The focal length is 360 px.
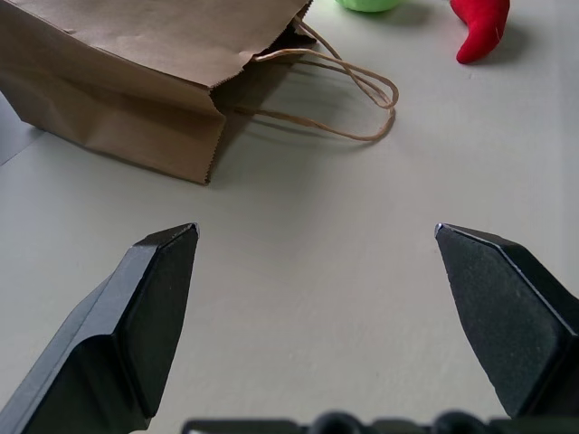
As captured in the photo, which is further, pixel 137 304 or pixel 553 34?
pixel 553 34

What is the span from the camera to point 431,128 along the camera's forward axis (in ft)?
0.802

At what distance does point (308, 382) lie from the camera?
5.95 inches

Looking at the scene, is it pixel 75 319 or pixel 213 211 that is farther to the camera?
pixel 213 211

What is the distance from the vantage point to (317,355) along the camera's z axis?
0.158 m

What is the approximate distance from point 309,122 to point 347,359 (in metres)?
0.157

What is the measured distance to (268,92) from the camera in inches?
10.59

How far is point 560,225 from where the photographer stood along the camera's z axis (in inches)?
7.78

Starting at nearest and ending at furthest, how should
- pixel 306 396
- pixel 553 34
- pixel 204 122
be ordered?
pixel 306 396, pixel 204 122, pixel 553 34

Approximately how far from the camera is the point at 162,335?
0.076 meters

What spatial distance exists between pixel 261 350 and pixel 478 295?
0.336 ft

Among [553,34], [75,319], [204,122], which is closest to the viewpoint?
[75,319]

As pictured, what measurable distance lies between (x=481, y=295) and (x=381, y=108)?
0.201 metres

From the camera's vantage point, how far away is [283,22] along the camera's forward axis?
239 mm

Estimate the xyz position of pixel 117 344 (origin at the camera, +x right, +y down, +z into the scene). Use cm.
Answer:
(-2.9, 2.1, 6.0)

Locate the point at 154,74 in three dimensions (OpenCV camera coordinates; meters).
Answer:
(-0.066, -0.071, 0.174)

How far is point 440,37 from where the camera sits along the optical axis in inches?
12.34

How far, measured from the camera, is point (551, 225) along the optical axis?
198 mm

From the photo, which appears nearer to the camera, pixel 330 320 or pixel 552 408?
pixel 552 408

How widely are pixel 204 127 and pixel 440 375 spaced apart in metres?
0.171

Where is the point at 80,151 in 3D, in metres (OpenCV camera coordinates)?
(-0.137, -0.044, 0.231)

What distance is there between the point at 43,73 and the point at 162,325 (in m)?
0.201

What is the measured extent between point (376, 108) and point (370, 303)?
5.89 inches
